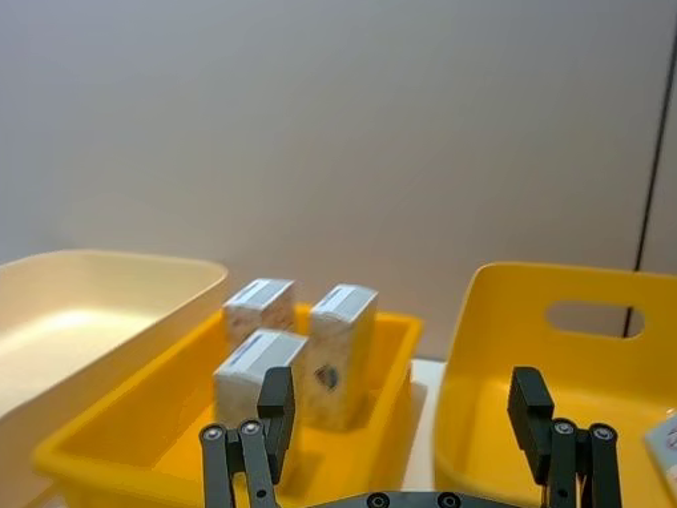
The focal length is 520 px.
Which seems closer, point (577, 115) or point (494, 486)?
point (494, 486)

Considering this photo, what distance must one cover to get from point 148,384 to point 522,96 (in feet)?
1.20

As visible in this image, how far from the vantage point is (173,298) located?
0.59 meters

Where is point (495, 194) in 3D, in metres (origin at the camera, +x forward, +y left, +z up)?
(0.461, -0.140, 0.053)

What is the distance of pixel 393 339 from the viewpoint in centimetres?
44.4

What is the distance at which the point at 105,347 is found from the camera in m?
0.56

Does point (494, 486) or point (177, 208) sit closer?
point (494, 486)

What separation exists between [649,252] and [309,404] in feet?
1.03

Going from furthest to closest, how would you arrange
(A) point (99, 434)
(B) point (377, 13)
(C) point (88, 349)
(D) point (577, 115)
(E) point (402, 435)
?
(C) point (88, 349) > (B) point (377, 13) > (D) point (577, 115) > (E) point (402, 435) > (A) point (99, 434)

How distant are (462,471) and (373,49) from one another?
35.2cm

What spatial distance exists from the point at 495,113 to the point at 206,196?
299 mm

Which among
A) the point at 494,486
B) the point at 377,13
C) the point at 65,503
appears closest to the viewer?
the point at 65,503

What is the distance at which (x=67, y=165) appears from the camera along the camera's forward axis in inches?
23.81

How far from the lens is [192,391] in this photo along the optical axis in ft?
1.36

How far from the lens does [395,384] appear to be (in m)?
0.34

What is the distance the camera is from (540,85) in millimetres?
425

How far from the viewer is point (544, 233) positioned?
0.46m

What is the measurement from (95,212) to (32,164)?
9.2 cm

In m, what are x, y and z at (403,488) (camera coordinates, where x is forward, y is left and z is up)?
(0.349, -0.045, -0.161)

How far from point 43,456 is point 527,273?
366 mm

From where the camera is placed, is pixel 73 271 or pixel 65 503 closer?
pixel 65 503

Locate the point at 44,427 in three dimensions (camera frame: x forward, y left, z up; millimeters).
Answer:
(329, 182, -108)

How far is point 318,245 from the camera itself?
53.1 centimetres
